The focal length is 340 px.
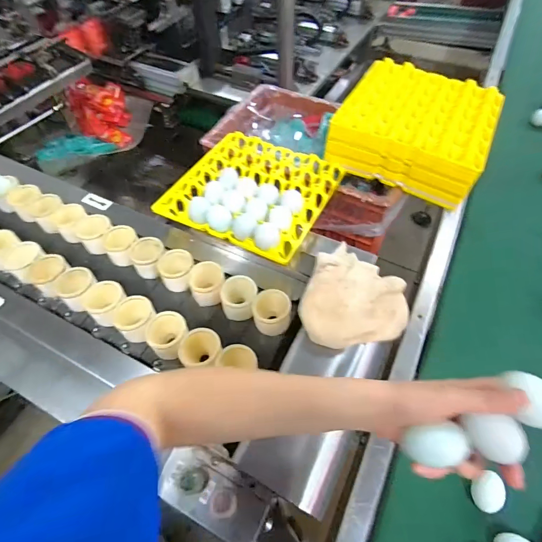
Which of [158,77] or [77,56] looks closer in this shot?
[77,56]

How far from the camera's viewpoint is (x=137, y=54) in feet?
5.006

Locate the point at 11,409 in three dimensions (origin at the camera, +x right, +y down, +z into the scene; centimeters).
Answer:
(-101.0, 53.8, 134.1)

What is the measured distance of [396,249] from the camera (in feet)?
6.877

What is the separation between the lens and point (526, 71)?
51.29 inches

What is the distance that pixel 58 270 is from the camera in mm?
587

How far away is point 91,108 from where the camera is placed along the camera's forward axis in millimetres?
1483

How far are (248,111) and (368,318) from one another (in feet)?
2.191

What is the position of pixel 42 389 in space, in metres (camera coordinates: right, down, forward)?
(-0.528, 0.275, 0.797)

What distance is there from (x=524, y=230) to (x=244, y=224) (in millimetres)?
831

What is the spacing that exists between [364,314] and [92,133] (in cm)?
154.0

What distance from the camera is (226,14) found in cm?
148.7

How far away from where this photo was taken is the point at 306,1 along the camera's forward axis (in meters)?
1.979

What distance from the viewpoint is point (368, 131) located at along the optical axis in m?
0.673

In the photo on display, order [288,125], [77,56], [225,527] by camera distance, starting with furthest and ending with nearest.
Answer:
1. [77,56]
2. [288,125]
3. [225,527]

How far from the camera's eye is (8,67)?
42.83 inches

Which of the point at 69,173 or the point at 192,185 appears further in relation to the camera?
the point at 69,173

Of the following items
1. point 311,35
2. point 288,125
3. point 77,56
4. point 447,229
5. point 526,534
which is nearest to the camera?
point 526,534

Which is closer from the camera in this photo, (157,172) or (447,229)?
(447,229)

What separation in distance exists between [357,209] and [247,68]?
1.051 meters

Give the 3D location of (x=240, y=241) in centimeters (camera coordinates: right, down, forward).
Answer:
(-5.4, -5.3, 60.9)

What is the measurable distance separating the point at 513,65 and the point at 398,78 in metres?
0.967

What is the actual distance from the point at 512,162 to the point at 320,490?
1.099m
